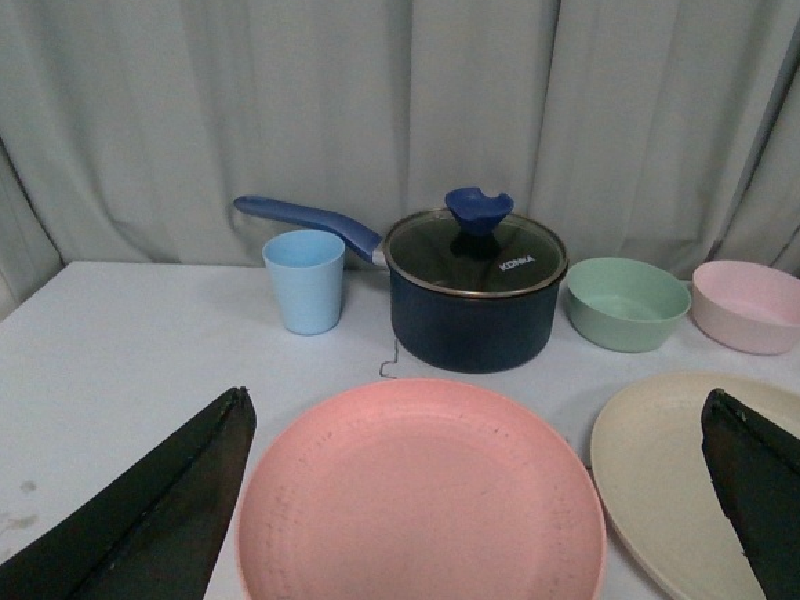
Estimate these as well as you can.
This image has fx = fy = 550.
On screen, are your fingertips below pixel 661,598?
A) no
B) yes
A

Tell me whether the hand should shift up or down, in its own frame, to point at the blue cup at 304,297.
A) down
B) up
A

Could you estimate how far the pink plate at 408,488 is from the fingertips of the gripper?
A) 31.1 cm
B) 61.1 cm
A

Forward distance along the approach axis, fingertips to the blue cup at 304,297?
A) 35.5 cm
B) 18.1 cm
A

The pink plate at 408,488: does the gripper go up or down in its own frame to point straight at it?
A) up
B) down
B

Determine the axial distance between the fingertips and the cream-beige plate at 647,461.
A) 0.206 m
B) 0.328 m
A

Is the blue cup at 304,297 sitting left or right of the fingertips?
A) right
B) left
B

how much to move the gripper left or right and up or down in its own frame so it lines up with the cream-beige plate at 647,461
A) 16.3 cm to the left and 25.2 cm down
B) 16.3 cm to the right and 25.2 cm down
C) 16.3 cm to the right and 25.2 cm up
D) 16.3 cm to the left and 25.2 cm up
B

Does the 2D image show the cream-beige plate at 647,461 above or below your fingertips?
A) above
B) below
B

